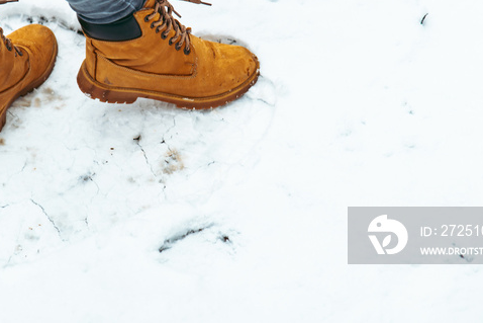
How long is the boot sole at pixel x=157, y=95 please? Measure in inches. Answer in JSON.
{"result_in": 10.0}
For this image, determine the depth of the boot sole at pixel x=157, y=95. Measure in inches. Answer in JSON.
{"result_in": 41.1}
